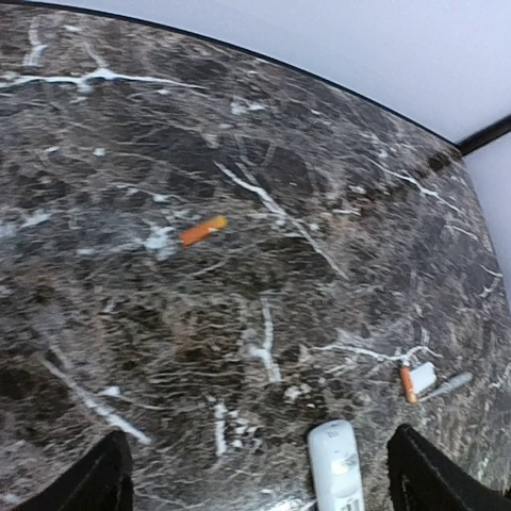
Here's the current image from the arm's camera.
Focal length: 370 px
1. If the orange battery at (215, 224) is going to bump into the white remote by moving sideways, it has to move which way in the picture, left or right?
Right.
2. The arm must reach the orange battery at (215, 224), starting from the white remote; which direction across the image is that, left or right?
Left.
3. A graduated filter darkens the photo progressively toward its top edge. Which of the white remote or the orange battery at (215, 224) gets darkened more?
The orange battery.
